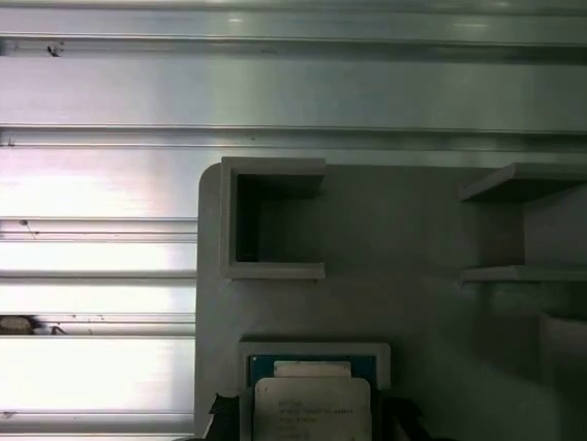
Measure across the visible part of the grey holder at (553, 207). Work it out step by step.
Physical span ≈ 3.8 cm
Edge pixels: (537, 164), (537, 281)
Apparent span = 281 − 164 = 117 px
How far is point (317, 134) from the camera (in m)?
0.177
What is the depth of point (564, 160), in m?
0.178
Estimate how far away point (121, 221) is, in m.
0.173
